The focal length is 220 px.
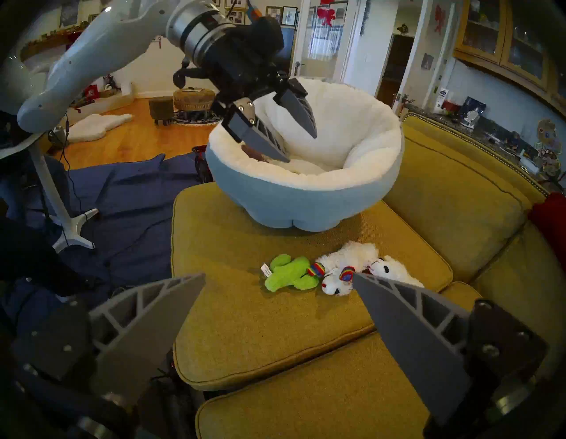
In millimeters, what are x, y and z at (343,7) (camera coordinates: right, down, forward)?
(887, -2891, 2429)

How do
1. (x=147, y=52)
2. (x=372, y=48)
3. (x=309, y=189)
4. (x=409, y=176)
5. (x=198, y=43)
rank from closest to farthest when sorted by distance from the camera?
(x=198, y=43) → (x=309, y=189) → (x=409, y=176) → (x=372, y=48) → (x=147, y=52)

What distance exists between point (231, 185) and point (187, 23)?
27.8cm

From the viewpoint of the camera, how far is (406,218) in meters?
0.676

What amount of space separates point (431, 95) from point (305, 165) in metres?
2.019

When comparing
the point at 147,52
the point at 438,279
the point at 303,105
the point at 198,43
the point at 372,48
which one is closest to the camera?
the point at 198,43

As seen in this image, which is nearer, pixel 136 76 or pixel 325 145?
pixel 325 145

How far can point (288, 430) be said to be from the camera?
0.254 meters

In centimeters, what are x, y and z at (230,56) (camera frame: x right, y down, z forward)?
(-5.8, -19.1, 23.2)

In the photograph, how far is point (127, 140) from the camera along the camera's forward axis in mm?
2413

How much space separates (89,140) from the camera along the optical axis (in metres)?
2.338

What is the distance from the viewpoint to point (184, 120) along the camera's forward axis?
3028 mm

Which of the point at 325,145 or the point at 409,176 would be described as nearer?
the point at 325,145

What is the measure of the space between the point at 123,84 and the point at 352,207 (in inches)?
203.47

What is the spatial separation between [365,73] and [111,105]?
4332mm

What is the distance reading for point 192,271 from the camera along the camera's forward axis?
44.8 cm

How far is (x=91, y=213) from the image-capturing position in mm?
1324

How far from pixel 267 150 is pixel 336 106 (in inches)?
14.50

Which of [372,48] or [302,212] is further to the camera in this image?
[372,48]

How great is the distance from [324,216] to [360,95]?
323mm

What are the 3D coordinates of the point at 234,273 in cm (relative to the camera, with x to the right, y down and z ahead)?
(-9.4, 11.7, 44.3)

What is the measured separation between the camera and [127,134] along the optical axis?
8.338 ft

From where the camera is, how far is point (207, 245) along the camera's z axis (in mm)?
497
